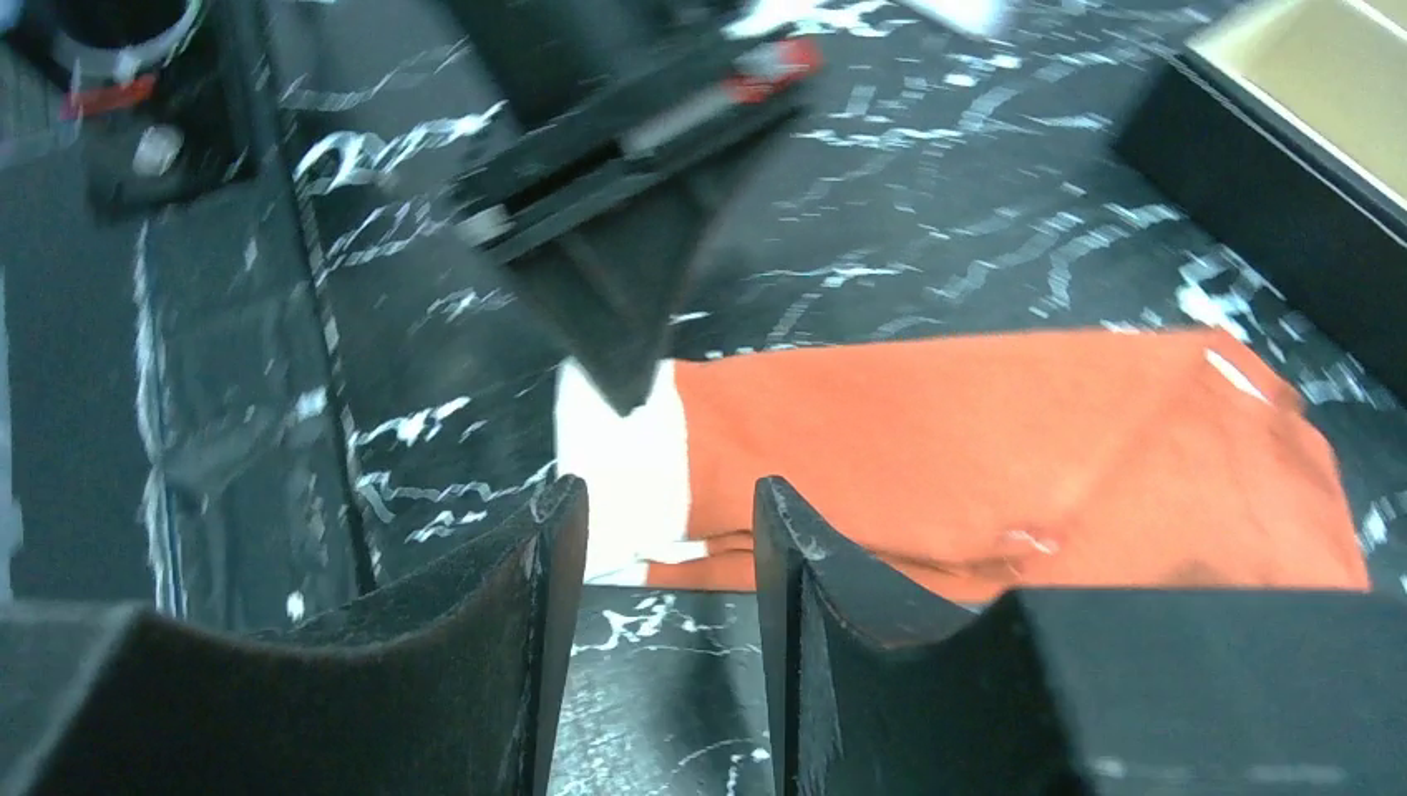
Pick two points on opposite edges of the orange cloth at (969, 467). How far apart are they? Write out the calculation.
Physical size ≈ 22.2 cm
Endpoints: (688, 477), (1331, 455)
Apparent size = √((1331 - 688)² + (477 - 455)²) = 643 px
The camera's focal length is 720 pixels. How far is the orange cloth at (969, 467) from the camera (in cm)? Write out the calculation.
Distance = focal length × physical size / apparent size = 720 × 22.2 / 643 = 24.9 cm
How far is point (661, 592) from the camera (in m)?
0.242
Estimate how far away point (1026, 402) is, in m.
0.258
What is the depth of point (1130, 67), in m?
0.308
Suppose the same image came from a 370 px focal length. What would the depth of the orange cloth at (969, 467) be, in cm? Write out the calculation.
Distance = focal length × physical size / apparent size = 370 × 22.2 / 643 = 12.8 cm
